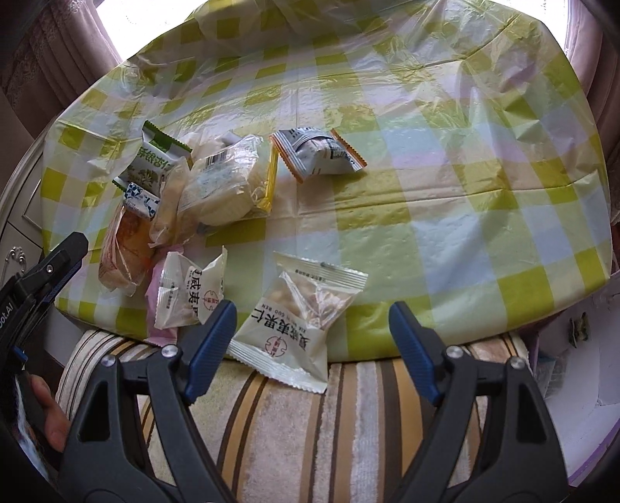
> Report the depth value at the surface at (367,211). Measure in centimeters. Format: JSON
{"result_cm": 17.7}
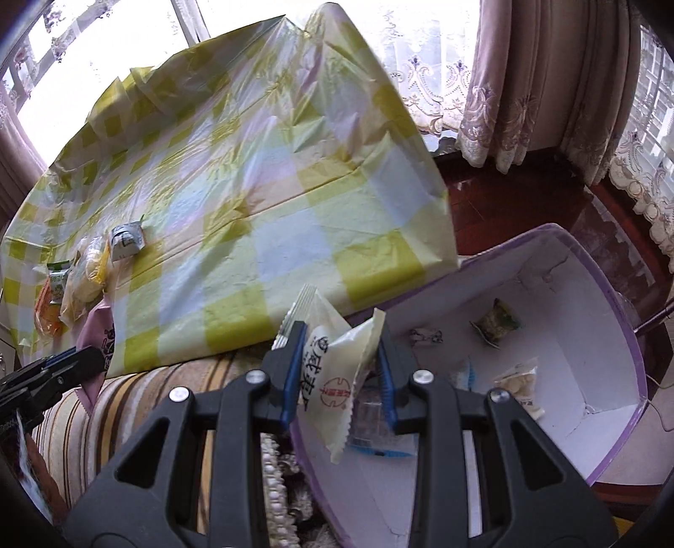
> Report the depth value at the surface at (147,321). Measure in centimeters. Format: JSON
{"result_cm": 19.3}
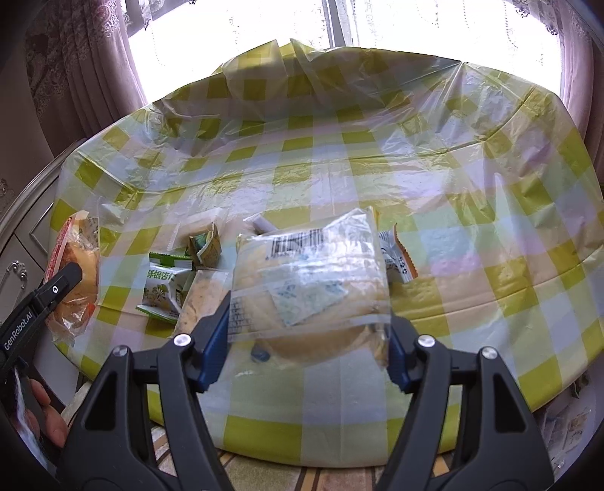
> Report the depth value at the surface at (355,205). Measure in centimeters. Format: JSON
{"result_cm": 25.8}
